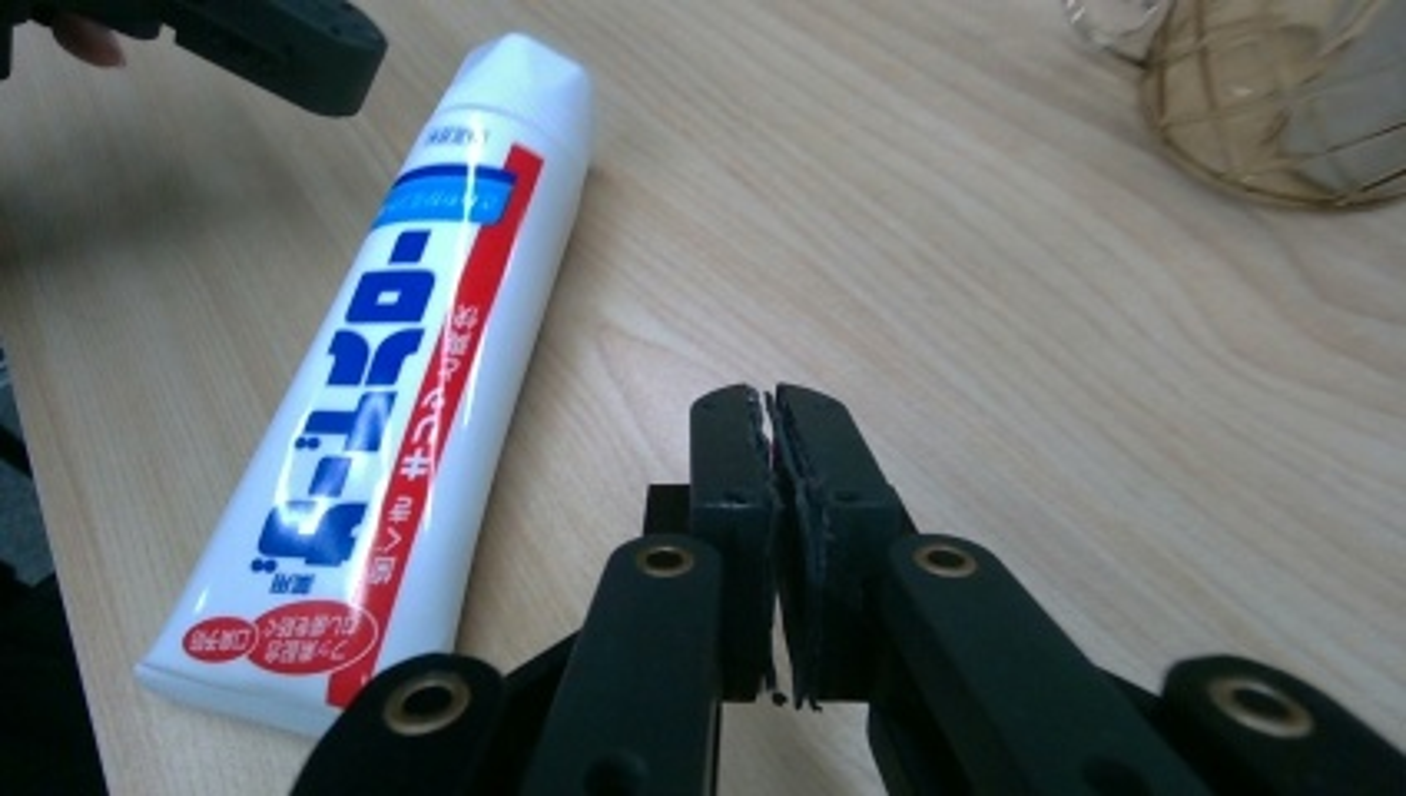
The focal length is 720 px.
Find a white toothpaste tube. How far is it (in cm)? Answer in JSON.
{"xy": [323, 588], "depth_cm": 12.8}
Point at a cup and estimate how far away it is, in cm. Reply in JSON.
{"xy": [1271, 74], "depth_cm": 14.7}
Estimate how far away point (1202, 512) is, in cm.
13.3
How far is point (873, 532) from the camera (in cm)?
7.0
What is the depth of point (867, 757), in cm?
12.0
